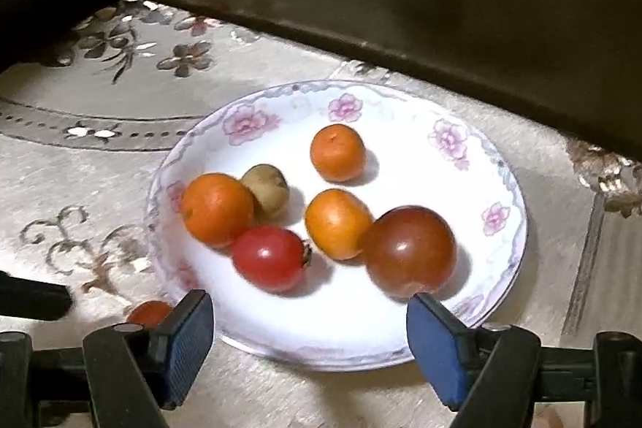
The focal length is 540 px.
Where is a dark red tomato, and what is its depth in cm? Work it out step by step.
Pixel: (271, 255)
Endpoints: (236, 239), (302, 273)
Size in the image = sqrt((302 - 236)^2 + (273 - 239)^2) = 74 px
True size: about 3.3 cm
Depth = focal length * true size / size in the image = 540 * 3.3 / 74 = 24.1 cm
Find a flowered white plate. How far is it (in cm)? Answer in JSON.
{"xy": [425, 156], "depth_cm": 29.7}
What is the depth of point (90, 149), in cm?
32.1
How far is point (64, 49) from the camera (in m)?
0.403
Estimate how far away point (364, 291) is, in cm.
24.5
